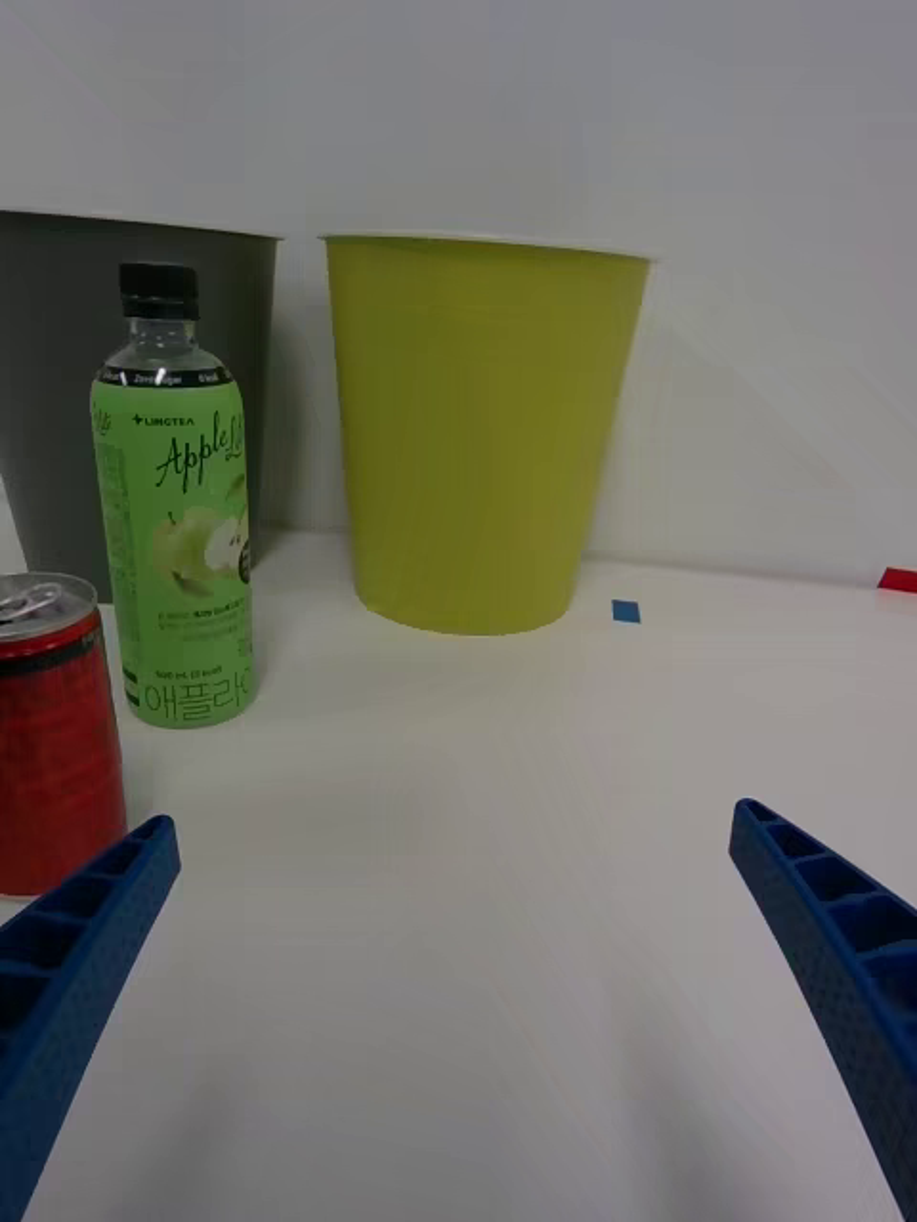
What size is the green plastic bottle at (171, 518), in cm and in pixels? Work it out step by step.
Physical size ≈ 20.3 cm
Edge pixels: (160, 264), (181, 726)
Size in the image = √((181 − 160)² + (726 − 264)²) = 462 px
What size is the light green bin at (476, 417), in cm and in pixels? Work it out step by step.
Physical size ≈ 22.7 cm
Edge pixels: (473, 633), (488, 240)
Size in the image = √((488 − 473)² + (633 − 240)²) = 393 px
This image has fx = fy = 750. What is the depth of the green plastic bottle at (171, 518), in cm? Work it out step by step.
Distance = focal length × physical size ÷ size in the image = 750 × 20.3 ÷ 462 = 33.0 cm
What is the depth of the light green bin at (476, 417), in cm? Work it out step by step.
Distance = focal length × physical size ÷ size in the image = 750 × 22.7 ÷ 393 = 43.3 cm
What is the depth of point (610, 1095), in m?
0.213
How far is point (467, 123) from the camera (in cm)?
51.3
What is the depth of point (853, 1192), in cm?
19.4
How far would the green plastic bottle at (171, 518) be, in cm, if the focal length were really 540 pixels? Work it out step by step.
Distance = focal length × physical size ÷ size in the image = 540 × 20.3 ÷ 462 = 23.7 cm
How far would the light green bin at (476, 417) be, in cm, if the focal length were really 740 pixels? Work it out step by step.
Distance = focal length × physical size ÷ size in the image = 740 × 22.7 ÷ 393 = 42.7 cm
